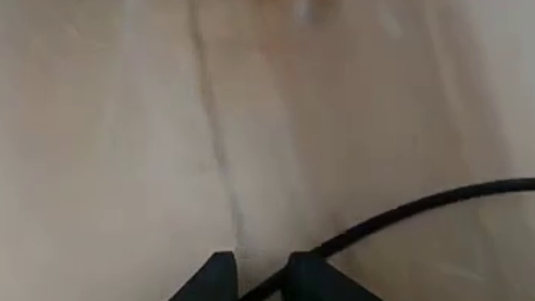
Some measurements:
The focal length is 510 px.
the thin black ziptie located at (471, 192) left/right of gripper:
right
